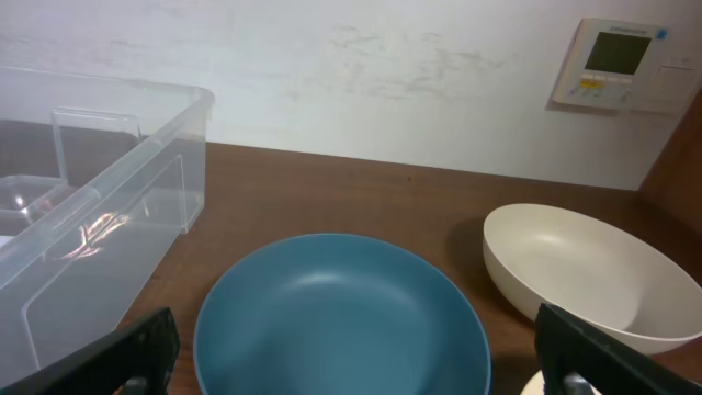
- between the wall thermostat at pixel (620, 60) and the spot at pixel (169, 164) which is further from camera
Answer in a sentence.
- Of the pair the wall thermostat at pixel (620, 60) and the spot at pixel (169, 164), the one farther out is the wall thermostat at pixel (620, 60).
- Compare the depth of the spot at pixel (295, 307) and the spot at pixel (506, 96). Which is farther? Answer in a sentence.
- Depth comparison of the spot at pixel (295, 307) and the spot at pixel (506, 96): the farther is the spot at pixel (506, 96).
- Tell me the distance between the spot at pixel (631, 190) and the spot at pixel (169, 164). (in millimeters) No need to be exact. Answer in a sentence.
- Going straight from the spot at pixel (631, 190) to the spot at pixel (169, 164) covers 763 millimetres.
- Say the depth of the spot at pixel (157, 217). (in millimeters) No need to be exact. Answer in a sentence.
- By my estimate, the spot at pixel (157, 217) is 312 millimetres from the camera.
